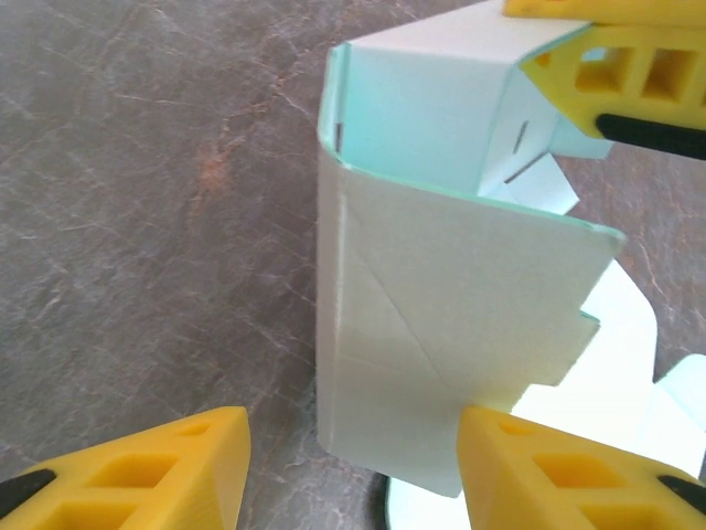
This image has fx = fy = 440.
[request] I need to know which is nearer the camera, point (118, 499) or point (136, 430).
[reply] Point (118, 499).
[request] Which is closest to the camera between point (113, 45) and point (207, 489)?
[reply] Point (207, 489).
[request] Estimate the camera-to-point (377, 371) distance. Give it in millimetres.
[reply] About 99 mm.
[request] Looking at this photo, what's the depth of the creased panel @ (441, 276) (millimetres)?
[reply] About 78 mm.
